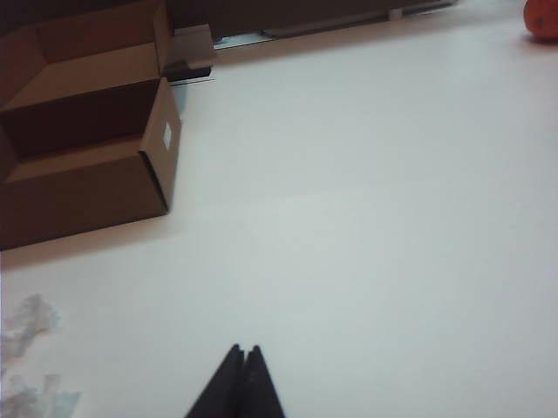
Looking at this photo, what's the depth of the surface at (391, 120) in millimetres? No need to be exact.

As far as I can tell, the surface at (391, 120) is 409 mm from the camera.

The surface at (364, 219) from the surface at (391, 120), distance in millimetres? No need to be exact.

A string stretched from the surface at (364, 219) to the surface at (391, 120) would measure 157 mm.

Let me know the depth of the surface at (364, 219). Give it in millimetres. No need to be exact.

The surface at (364, 219) lies at roughly 298 mm from the camera.

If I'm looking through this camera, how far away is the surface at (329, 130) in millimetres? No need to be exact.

The surface at (329, 130) appears at a camera distance of 415 mm.

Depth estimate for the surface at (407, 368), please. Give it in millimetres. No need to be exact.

The camera sees the surface at (407, 368) at a depth of 204 mm.

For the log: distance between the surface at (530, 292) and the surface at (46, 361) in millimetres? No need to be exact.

Straight-line distance, the surface at (530, 292) to the surface at (46, 361): 292 mm.

